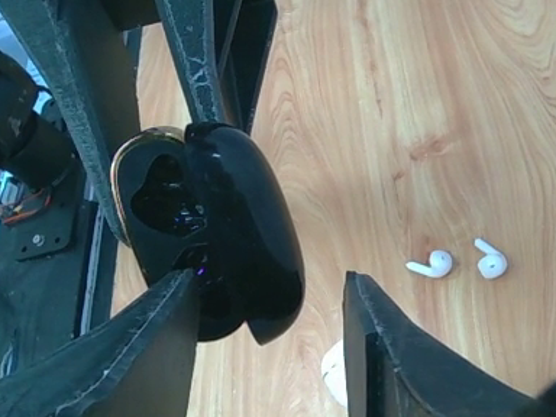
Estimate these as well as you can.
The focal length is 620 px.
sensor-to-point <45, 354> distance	53.7 centimeters.
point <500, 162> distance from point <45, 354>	40.4 centimeters.
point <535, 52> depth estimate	47.2 centimeters.
